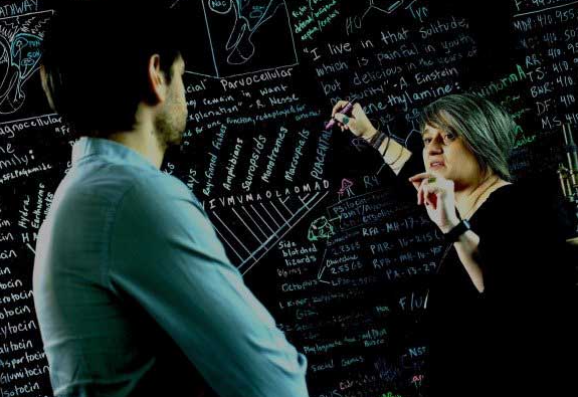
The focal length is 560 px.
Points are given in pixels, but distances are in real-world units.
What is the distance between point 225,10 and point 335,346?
1974 millimetres

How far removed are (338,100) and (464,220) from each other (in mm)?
1280

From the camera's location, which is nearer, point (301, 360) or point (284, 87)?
point (301, 360)

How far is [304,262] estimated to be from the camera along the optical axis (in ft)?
10.3

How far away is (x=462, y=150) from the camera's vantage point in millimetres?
2596

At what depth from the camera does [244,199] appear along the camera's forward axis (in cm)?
314

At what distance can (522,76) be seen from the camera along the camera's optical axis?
3.21 meters

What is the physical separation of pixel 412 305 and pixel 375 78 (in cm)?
129

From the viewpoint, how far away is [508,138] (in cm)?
267

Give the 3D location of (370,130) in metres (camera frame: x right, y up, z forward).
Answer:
(0.45, 0.38, 3.12)

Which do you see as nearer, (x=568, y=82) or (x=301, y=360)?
(x=301, y=360)

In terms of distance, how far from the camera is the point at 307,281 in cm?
313

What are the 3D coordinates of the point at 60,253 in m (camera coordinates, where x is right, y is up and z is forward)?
(-0.42, -0.10, 1.05)

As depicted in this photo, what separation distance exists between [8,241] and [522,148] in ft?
9.65

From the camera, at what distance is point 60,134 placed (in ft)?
10.3

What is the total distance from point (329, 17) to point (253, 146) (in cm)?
85

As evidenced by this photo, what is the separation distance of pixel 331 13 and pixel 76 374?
2.62 m

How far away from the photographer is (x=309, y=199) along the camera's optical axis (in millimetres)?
3147

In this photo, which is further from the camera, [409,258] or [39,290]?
[409,258]

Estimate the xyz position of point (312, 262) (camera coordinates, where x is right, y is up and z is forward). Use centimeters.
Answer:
(13, -36, 313)

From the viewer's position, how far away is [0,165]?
10.3 ft
